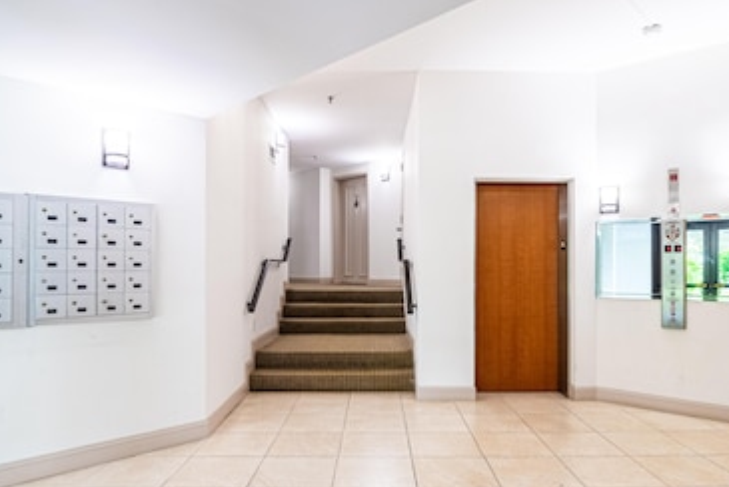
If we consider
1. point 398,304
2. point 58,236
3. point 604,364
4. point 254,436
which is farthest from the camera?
point 398,304

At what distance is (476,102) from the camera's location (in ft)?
15.5

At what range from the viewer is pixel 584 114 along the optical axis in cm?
468

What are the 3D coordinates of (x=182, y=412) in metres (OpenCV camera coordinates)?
(-1.39, 1.29, 3.71)

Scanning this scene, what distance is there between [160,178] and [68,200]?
0.63 m

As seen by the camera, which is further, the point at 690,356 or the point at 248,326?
the point at 248,326

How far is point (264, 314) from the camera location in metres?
5.85

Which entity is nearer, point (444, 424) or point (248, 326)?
point (444, 424)

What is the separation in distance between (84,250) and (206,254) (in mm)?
856

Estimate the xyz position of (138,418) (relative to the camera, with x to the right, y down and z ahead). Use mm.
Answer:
(-1631, 1262, 3522)

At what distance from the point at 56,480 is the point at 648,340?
4842mm

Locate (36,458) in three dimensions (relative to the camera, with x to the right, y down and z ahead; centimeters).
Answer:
(-208, 136, 311)

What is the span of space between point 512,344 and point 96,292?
3.85 meters

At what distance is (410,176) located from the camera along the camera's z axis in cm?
568

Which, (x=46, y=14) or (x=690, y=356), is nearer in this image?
(x=46, y=14)

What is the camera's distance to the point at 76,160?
3.29 metres

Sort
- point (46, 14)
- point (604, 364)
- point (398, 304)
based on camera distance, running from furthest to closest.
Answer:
point (398, 304) → point (604, 364) → point (46, 14)

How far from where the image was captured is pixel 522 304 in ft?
16.2

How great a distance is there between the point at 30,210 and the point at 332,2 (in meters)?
2.41

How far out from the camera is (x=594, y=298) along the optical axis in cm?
466

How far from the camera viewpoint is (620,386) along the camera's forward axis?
180 inches

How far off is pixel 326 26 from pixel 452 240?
9.48 feet

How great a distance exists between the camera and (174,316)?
3686mm
